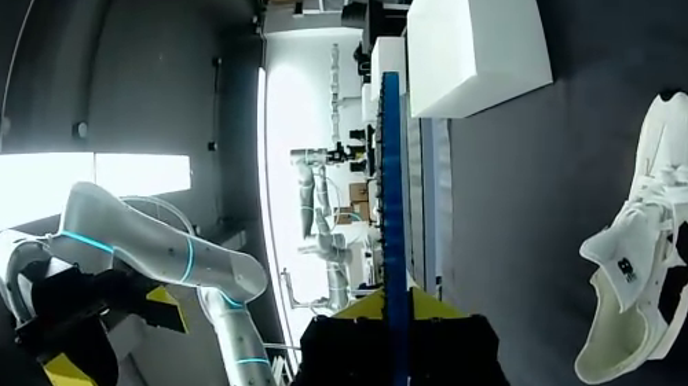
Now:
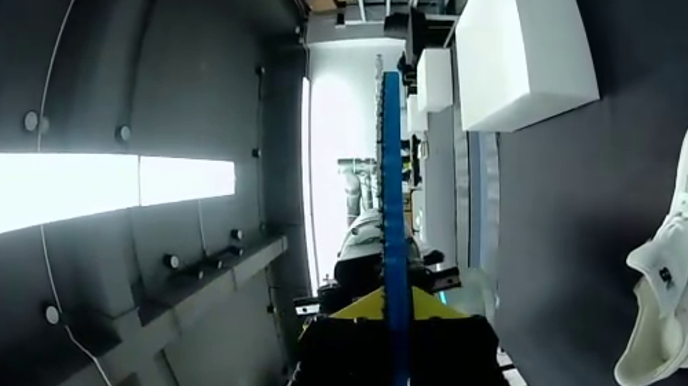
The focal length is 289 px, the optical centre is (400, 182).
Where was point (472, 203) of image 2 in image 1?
[425, 192]
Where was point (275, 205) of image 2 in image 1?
[233, 199]
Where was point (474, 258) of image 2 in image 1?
[429, 248]
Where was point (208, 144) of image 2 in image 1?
[164, 139]
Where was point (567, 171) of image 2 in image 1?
[520, 157]
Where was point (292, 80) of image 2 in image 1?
[248, 71]
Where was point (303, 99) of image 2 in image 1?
[259, 90]
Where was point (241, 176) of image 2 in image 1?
[197, 170]
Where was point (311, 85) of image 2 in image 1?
[267, 76]
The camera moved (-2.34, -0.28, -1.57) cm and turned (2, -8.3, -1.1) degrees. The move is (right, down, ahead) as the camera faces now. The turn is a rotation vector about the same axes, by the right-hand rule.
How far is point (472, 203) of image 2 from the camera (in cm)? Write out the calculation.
In image 1: (425, 192)
Lens distortion: small
Corrected for the turn = (425, 192) rotated by (-2, 8.3, 1.1) degrees = (468, 203)
Shift in x = 468 − 472 = -4 px, too small to triangulate
Depth by eye ≈ 119.3 cm
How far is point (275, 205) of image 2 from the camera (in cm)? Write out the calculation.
In image 1: (233, 199)
Lens distortion: too large to triangulate
Depth by eye ≈ 464.0 cm
